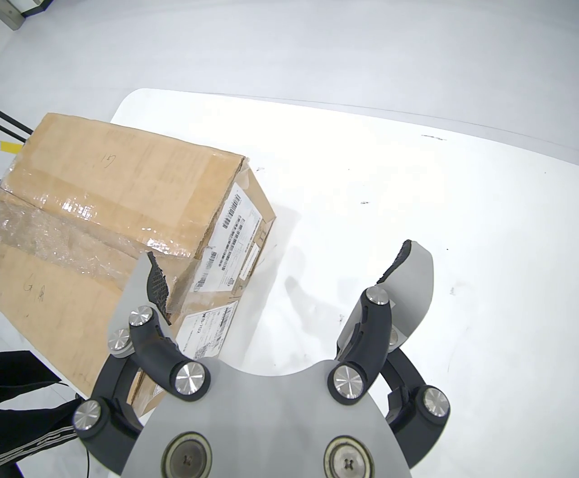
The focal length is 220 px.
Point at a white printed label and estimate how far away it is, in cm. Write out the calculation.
Pixel: (254, 253)
Edges: (241, 279), (257, 245)
Apparent span = √((257 − 241)² + (279 − 245)²) = 38 px
Actual span ≈ 5.0 cm
Distance = focal length × actual span ÷ apparent span = 220 × 5.0 ÷ 38 = 28.9 cm
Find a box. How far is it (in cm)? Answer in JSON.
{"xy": [91, 194], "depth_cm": 20.9}
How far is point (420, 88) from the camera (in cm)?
104.4
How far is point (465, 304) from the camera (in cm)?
26.0
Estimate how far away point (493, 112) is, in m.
0.93
